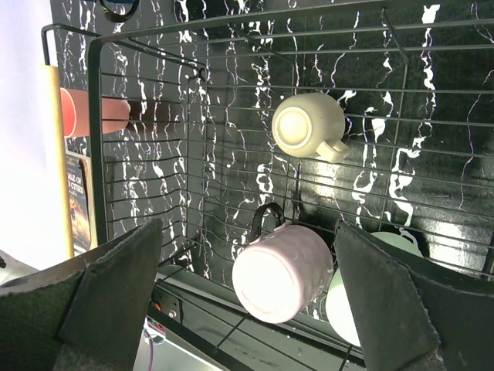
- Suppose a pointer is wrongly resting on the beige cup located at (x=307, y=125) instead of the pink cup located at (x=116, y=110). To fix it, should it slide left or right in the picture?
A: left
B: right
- A: left
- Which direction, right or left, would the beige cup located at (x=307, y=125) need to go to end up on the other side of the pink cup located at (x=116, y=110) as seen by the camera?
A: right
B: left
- B: left
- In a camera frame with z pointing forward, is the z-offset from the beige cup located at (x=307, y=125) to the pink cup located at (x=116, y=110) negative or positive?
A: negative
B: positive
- B: positive
